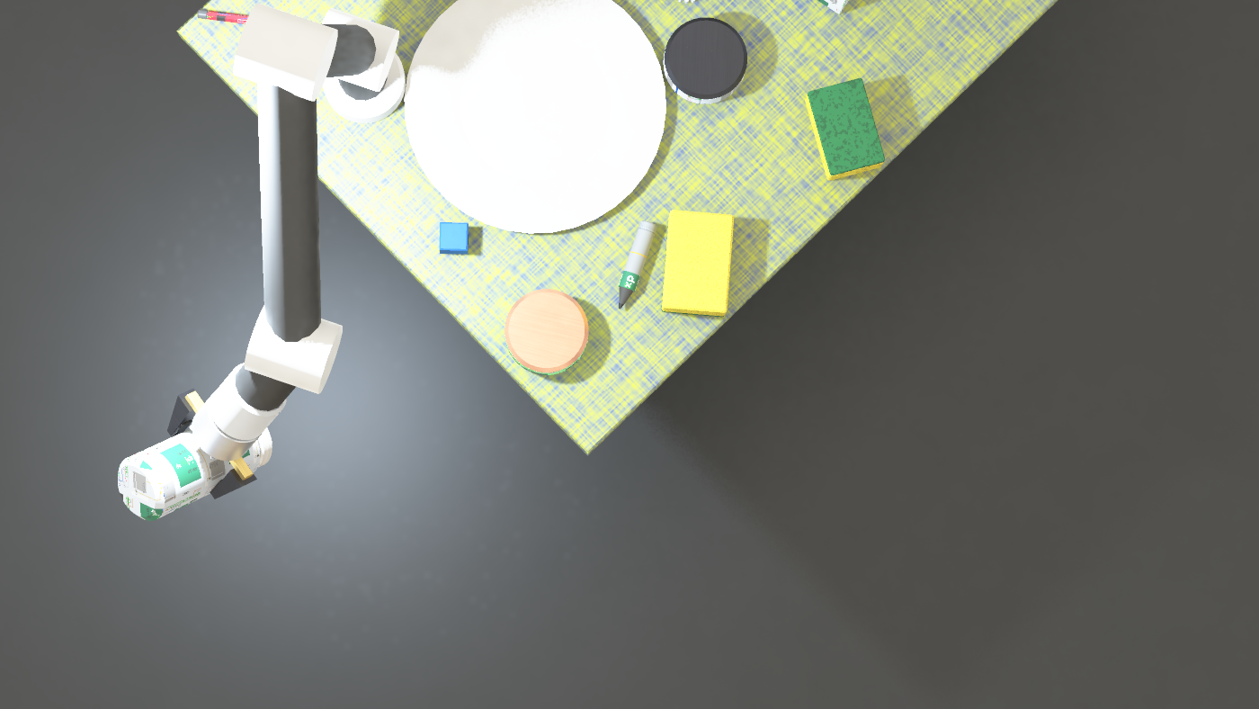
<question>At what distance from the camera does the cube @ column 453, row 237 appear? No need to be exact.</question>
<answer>~3.1 meters</answer>
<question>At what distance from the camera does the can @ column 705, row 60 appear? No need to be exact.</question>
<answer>~3.1 meters</answer>
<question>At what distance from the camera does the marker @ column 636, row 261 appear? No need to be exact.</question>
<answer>~3.1 meters</answer>
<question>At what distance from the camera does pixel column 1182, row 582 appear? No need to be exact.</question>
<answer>~3.7 meters</answer>
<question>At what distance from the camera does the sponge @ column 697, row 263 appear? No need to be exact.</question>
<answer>~3.1 meters</answer>
